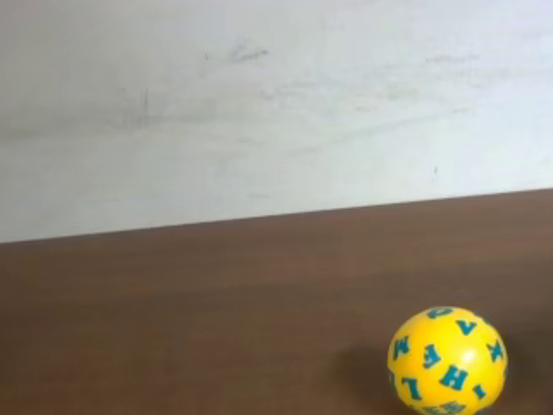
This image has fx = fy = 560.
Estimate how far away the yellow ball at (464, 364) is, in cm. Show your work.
True span ≈ 6.4 cm
Edge pixels: (388, 364), (507, 364)
Span in pixels = 507 - 388 = 119 px
Depth = focal length × true span / span in pixels = 560 × 6.4 / 119 = 30.1 cm
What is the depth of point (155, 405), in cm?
37.3
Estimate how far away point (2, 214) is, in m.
0.620
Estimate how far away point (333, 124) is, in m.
0.566
